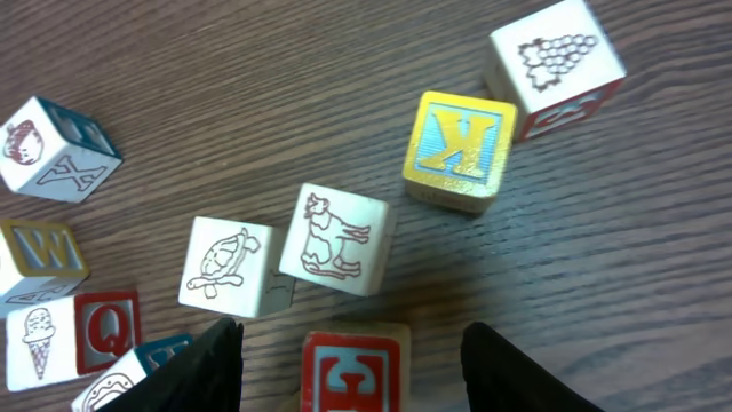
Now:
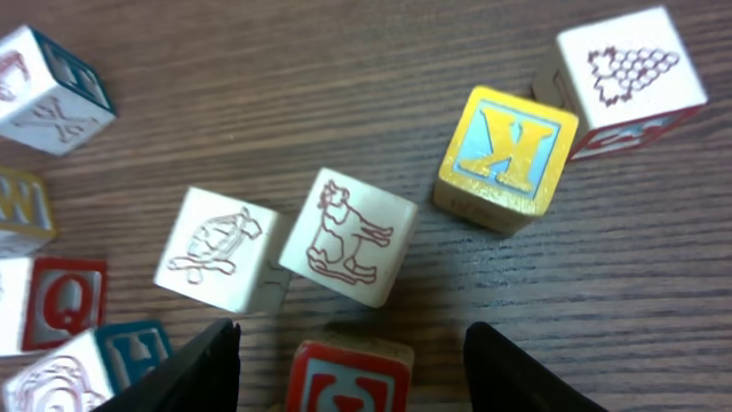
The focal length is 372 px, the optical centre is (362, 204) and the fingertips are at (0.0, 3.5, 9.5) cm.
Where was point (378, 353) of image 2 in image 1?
[373, 333]
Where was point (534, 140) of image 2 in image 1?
[481, 131]
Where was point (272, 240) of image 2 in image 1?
[271, 251]
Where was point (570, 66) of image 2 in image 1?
[504, 61]
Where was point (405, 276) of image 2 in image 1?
[393, 264]
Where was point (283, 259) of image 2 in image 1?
[281, 266]
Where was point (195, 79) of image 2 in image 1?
[185, 115]
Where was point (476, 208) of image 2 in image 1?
[442, 197]
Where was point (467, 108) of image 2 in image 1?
[419, 112]
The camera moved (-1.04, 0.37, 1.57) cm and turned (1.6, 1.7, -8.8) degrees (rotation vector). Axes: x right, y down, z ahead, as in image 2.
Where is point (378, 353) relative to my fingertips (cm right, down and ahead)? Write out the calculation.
In image 1: (373, 333)
Lens distortion: small
Corrected for the turn = (373, 333) rotated by (-1.6, -1.7, 8.8) degrees = (341, 344)
Disparity in x = 341 - 378 = -37 px
Pixels from centre = 341 - 362 = -21 px
Depth = (focal length * move right - pixels from centre * move ahead) / disparity = (372 * (-1.04) - (-21) * 1.57) / (-37) = (-386.88 - (-32.97)) / (-37) = -353.91 / (-37) = 9.6 cm
Right of the camera = (x - centre x) * depth / focal length = (378 - 362) * 9.6 / 372 = 0.4 cm
Down from the camera = (y - centre y) * depth / focal length = (353 - 204) * 9.6 / 372 = 3.8 cm
From the fingertips = (right, down, depth) - fingertips = (0.4, 3.8, 9.6) - (0.0, 3.5, 9.5) = (0.4, 0.3, 0.1) cm
Would closing now pinch that exact spot? yes
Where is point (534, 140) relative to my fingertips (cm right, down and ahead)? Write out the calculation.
In image 1: (481, 131)
Lens distortion: small
Corrected for the turn = (481, 131) rotated by (-1.6, -1.7, 8.8) degrees = (477, 160)
Disparity in x = 477 - 534 = -57 px
Pixels from centre = 477 - 362 = 115 px
Depth = (focal length * move right - pixels from centre * move ahead) / disparity = (372 * (-1.04) - 115 * 1.57) / (-57) = (-386.88 - 180.55) / (-57) = -567.43 / (-57) = 10.0 cm
Right of the camera = (x - centre x) * depth / focal length = (534 - 362) * 10.0 / 372 = 4.6 cm
Down from the camera = (y - centre y) * depth / focal length = (140 - 204) * 10.0 / 372 = -1.7 cm
From the fingertips = (right, down, depth) - fingertips = (4.6, -1.7, 10.0) - (0.0, 3.5, 9.5) = (4.6, -5.2, 0.5) cm
Would closing now pinch that exact spot? no
